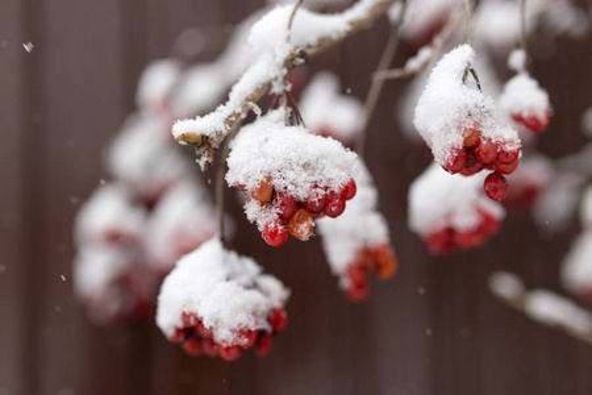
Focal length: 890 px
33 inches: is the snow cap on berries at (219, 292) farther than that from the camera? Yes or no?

No.

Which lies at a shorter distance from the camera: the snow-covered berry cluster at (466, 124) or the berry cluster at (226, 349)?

snow-covered berry cluster

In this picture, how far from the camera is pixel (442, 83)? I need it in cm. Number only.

31.0

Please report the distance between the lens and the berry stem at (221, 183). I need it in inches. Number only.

14.1

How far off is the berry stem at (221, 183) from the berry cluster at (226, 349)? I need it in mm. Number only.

66

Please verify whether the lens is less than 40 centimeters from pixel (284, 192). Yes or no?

Yes.

